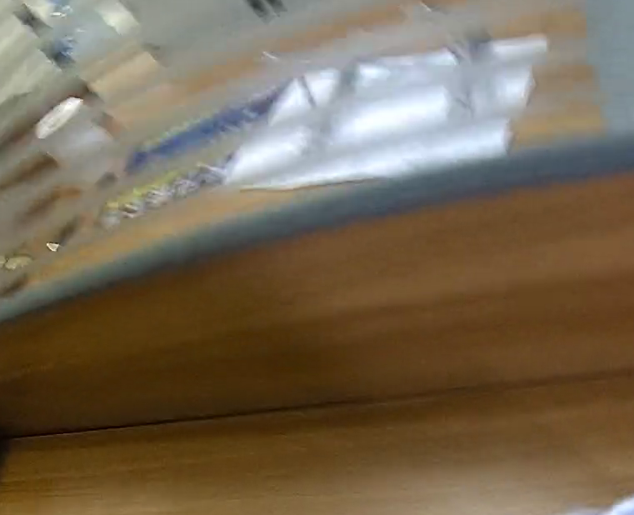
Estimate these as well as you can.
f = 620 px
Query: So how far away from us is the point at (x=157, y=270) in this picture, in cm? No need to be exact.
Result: Around 33 cm
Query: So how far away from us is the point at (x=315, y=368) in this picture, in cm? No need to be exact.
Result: Around 36 cm
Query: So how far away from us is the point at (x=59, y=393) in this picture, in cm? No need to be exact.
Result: Around 46 cm
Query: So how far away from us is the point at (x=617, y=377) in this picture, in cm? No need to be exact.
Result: Around 30 cm
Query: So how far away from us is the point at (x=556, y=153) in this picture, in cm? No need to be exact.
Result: Around 22 cm
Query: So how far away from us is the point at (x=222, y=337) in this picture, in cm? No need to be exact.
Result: Around 36 cm
